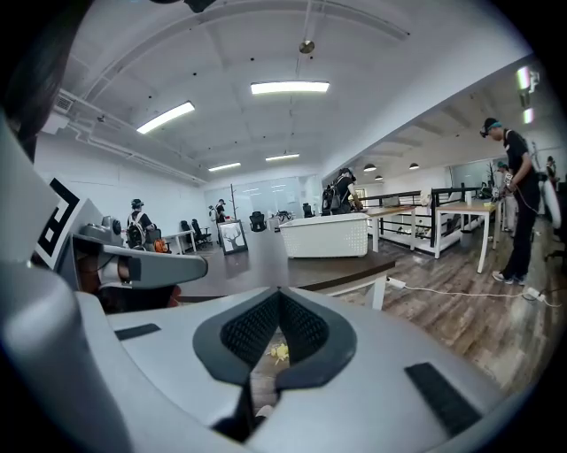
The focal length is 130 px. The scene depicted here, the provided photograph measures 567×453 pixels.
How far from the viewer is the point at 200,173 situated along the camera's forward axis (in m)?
5.338

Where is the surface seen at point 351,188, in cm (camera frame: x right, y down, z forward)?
(104.0, -50.7, 180.5)

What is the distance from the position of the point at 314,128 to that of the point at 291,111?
129.2 cm

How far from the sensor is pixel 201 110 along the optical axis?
2.515m

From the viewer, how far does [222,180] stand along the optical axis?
5551 millimetres

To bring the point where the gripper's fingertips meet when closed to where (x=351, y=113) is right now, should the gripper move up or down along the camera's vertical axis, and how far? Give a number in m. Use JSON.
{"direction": "up", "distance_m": 2.843}

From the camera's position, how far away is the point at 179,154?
3.328 m

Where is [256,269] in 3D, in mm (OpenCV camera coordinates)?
(-92, 178, 496)

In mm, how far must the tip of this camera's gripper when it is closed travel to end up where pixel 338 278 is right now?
308

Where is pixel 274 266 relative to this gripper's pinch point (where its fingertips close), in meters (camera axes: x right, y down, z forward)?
(-0.017, 0.115, 0.396)

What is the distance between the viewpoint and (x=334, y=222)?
18.13 inches

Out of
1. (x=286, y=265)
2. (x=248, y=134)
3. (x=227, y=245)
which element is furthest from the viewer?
(x=248, y=134)

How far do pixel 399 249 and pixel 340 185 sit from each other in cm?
166.5

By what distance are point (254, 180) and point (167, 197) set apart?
3.385 meters

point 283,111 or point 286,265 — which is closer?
point 286,265

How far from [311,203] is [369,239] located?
3043 mm

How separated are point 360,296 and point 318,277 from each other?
3.975 feet

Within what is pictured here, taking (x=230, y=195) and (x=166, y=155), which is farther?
(x=230, y=195)

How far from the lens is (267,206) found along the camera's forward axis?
556.5 centimetres

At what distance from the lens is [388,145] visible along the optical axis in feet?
10.157

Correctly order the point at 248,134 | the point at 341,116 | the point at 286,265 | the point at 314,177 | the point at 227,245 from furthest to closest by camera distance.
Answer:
the point at 314,177 → the point at 248,134 → the point at 341,116 → the point at 227,245 → the point at 286,265

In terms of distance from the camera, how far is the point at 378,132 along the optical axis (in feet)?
6.821

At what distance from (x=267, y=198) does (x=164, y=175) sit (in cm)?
398.7

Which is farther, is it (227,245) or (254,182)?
(254,182)

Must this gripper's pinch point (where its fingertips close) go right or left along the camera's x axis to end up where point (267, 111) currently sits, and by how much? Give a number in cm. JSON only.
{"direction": "left", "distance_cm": 36.8}

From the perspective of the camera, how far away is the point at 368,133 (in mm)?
2365

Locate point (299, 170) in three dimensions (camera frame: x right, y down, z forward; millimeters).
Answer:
(823, -2253, 5432)
